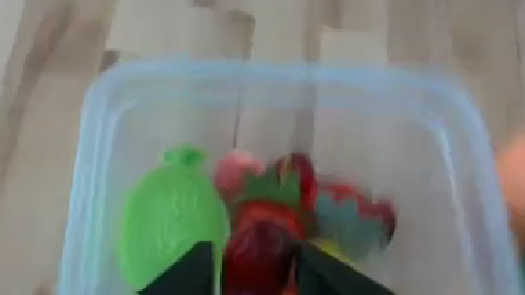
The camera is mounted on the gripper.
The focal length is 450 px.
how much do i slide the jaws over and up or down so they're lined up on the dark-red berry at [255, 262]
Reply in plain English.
It needs 0.001 m left and 0.004 m up.

